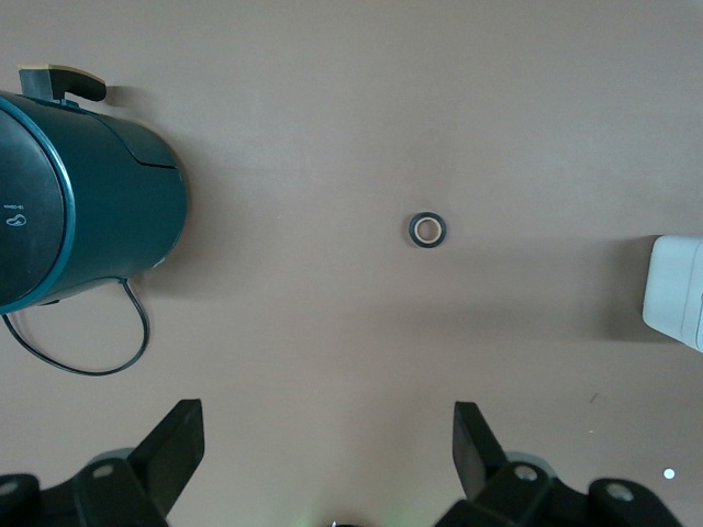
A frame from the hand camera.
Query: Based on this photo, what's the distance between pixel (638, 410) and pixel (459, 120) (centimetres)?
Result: Roughly 54.0 cm.
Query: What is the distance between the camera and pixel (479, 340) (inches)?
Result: Roughly 26.1 in.
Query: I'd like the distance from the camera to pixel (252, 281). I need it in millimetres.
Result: Roughly 653 mm.
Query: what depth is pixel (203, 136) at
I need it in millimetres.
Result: Roughly 617 mm.
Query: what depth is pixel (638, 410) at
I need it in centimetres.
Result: Roughly 67.7 cm.
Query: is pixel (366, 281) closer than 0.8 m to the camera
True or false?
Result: True.
